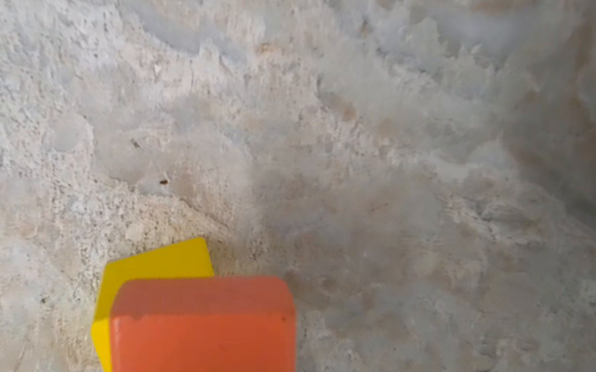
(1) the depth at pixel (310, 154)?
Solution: Roughly 0.141 metres
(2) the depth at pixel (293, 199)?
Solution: Roughly 0.143 metres
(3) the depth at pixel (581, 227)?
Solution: Roughly 0.172 metres
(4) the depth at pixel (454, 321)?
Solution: Roughly 0.169 metres
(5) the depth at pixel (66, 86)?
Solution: Roughly 0.118 metres
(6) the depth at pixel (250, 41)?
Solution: Roughly 0.128 metres
